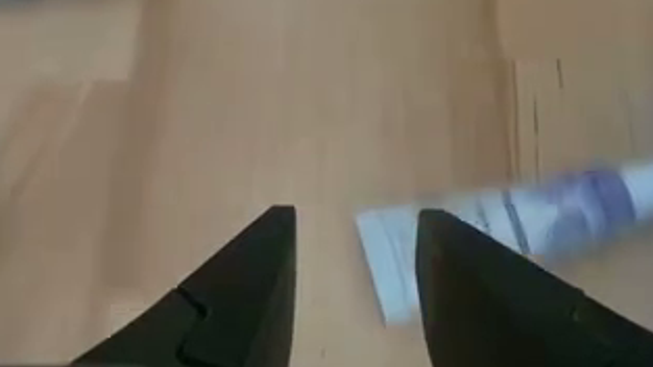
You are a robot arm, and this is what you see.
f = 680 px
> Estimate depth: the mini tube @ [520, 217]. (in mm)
210mm
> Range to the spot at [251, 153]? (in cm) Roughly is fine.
24cm
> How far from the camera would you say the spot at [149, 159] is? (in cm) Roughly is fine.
24cm
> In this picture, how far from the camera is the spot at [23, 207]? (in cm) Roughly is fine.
24cm
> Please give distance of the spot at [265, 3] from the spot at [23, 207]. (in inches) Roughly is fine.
5in
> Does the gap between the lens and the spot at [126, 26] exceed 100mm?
Yes
